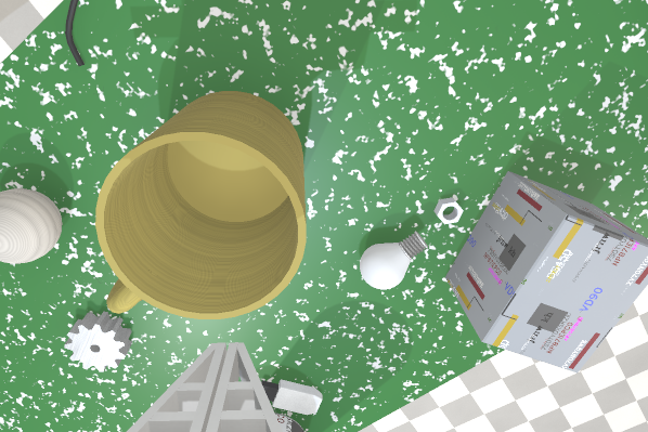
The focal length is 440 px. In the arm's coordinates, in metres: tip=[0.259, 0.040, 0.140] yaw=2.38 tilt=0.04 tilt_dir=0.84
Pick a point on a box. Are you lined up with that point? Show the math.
Box: at (547, 273)
Where the gripper would land: (261, 193)
Error right in the image ≈ 0.135 m
Error up in the image ≈ -0.021 m
Image right, in the arm's axes = (cos(yaw), sin(yaw)) = (cos(2.38), sin(2.38)) = (-0.724, 0.690)
Image up, in the arm's axes = (-sin(yaw), cos(yaw)) = (-0.690, -0.724)
Move = error right × image right + error up × image up = 0.135 × (-0.724, 0.690) + (-0.021) × (-0.690, -0.724) = (-0.083, 0.108) m
New position = tip + move = (0.259, 0.040) + (-0.083, 0.108) = (0.176, 0.148) m
Length of the move = √((-0.083)² + 0.108²) = 0.136 m
Lined up (within 0.02 m)? 0.136 ≥ 0.02, so no
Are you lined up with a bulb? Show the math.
Bulb: at (389, 261)
Where the gripper would land: (261, 193)
Error right in the image ≈ 0.069 m
Error up in the image ≈ -0.035 m
Image right, in the arm's axes = (cos(yaw), sin(yaw)) = (cos(2.38), sin(2.38)) = (-0.724, 0.690)
Image up, in the arm's axes = (-sin(yaw), cos(yaw)) = (-0.690, -0.724)
Move = error right × image right + error up × image up = 0.069 × (-0.724, 0.690) + (-0.035) × (-0.690, -0.724) = (-0.026, 0.073) m
New position = tip + move = (0.259, 0.040) + (-0.026, 0.073) = (0.233, 0.113) m
Length of the move = √((-0.026)² + 0.073²) = 0.077 m
Lined up (within 0.02 m)? 0.077 ≥ 0.02, so no
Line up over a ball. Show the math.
Ball: at (17, 225)
Where the gripper would land: (261, 193)
Error right in the image ≈ -0.119 m
Error up in the image ≈ -0.001 m
Image right, in the arm's axes = (cos(yaw), sin(yaw)) = (cos(2.38), sin(2.38)) = (-0.724, 0.690)
Image up, in the arm's axes = (-sin(yaw), cos(yaw)) = (-0.690, -0.724)
Move = error right × image right + error up × image up = -0.119 × (-0.724, 0.690) + (-0.001) × (-0.690, -0.724) = (0.087, -0.081) m
New position = tip + move = (0.259, 0.040) + (0.087, -0.081) = (0.346, -0.041) m
Length of the move = √(0.087² + (-0.081)²) = 0.119 m
Lined up already (within 0.02 m)? 0.119 ≥ 0.02, so no
